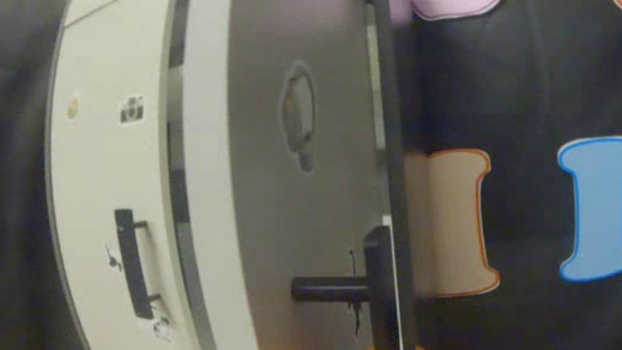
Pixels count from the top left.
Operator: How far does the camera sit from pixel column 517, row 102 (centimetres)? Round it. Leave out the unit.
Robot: 37
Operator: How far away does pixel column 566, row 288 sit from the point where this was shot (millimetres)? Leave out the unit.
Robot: 365
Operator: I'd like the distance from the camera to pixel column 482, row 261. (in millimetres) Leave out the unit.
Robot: 393
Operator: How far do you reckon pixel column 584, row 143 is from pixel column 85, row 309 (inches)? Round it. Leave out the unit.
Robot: 21
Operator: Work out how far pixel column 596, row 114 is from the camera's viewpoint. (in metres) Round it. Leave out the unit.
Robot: 0.34
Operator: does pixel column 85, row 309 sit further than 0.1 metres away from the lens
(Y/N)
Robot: Y
